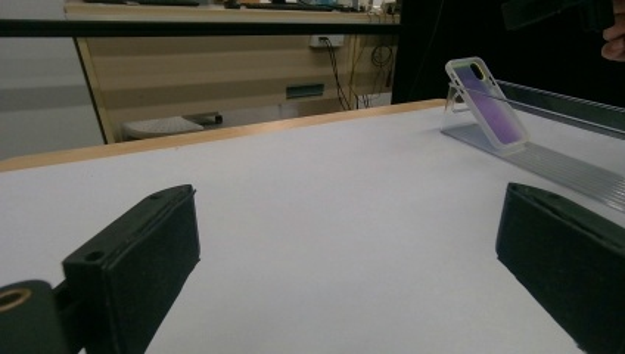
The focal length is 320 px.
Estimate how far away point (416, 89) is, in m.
1.374
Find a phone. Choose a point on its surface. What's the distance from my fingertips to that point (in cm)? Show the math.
Where the fingertips would meet: pixel (340, 198), depth ≈ 11.4 cm
Phone: pixel (468, 70), depth ≈ 46.8 cm
Ahead = object depth - fingertip depth = 46.8 - 11.4 = 35.4 cm
Right of the fingertips ≈ 21.8 cm
Down from the fingertips ≈ -16.5 cm
Total distance = √(ahead² + right² + down²) = √(35.4² + 21.8² + (-16.5)²) = 44.7 cm
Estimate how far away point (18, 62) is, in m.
1.016
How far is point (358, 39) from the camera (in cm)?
159.9
